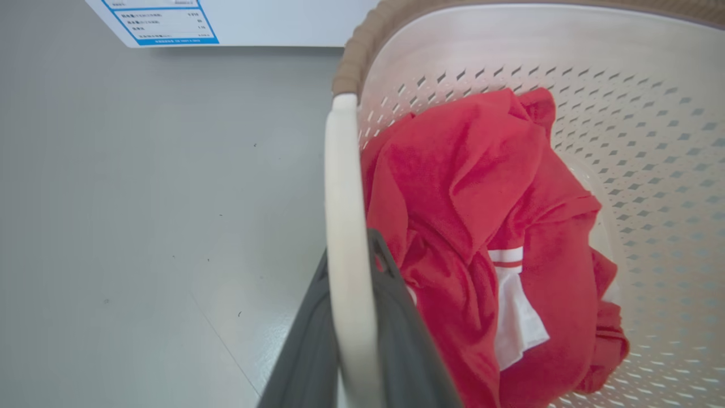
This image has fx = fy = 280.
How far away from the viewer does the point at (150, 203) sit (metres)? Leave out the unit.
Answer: 0.225
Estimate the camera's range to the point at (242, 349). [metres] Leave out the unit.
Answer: 0.213
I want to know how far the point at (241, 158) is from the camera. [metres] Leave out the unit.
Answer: 0.239
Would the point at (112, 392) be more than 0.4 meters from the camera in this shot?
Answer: no
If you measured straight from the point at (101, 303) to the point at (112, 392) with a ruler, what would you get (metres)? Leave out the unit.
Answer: 0.068
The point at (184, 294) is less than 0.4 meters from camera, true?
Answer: yes
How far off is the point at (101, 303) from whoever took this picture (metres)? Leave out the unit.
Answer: 0.207
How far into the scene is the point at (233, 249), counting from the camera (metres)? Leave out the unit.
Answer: 0.225
